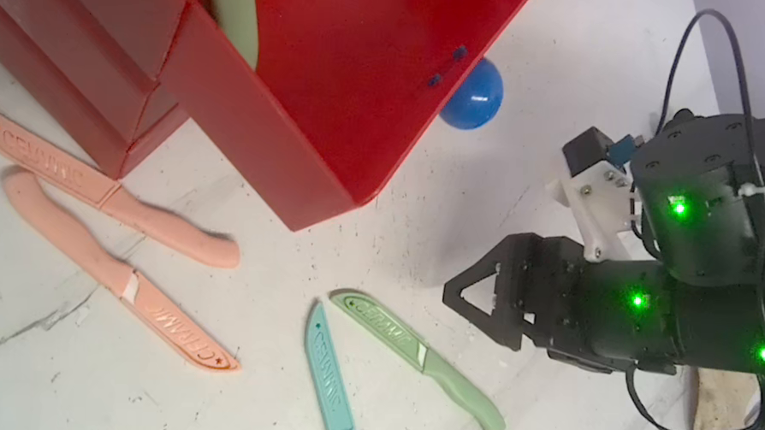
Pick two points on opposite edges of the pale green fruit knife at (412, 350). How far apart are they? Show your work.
True size: about 17.0 cm
Edge pixels: (342, 290), (504, 429)
Size in pixels = sqrt((504 - 342)^2 + (429 - 290)^2) = 213 px
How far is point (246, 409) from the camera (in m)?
0.370
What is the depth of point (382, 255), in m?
0.436
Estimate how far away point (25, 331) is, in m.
0.323
